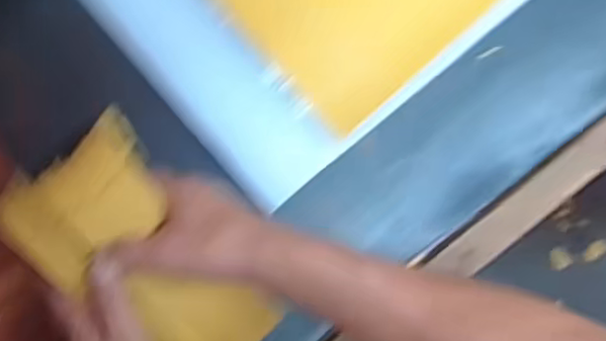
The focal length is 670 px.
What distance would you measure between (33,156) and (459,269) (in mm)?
400

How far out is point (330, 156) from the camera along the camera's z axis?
611mm

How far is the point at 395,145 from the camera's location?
2.065ft

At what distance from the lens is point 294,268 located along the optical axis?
45.1cm

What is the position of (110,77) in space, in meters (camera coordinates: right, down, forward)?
(-0.178, -0.086, 0.601)

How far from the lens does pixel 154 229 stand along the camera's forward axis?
1.607 feet

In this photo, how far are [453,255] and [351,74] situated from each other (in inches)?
8.87

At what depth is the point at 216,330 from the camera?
0.546 metres

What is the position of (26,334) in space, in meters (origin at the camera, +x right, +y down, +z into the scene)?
(-0.258, 0.153, 0.579)

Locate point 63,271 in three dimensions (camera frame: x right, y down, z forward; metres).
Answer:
(-0.184, 0.077, 0.485)

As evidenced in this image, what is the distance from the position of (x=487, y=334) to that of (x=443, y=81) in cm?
28.8

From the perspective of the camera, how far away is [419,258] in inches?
24.10

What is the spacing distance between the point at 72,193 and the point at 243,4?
0.273 m

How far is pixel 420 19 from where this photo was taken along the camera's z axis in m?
0.726

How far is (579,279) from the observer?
1547mm

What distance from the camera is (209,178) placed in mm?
605
